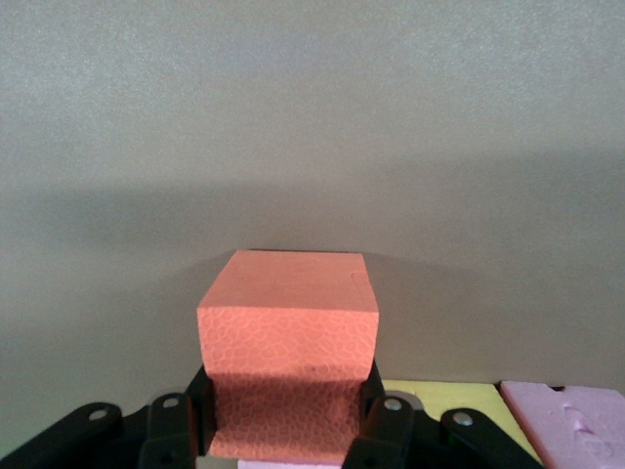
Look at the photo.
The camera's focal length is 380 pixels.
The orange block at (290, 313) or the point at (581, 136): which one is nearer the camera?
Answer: The orange block at (290, 313) is closest.
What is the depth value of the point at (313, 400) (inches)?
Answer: About 5 inches.
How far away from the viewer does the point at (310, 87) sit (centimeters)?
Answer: 16 centimeters or so.
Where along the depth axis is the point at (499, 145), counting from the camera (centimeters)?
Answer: Close to 16 centimeters.
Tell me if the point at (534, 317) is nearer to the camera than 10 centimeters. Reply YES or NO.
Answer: NO
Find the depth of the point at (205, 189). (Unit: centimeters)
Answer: Its depth is about 18 centimeters.
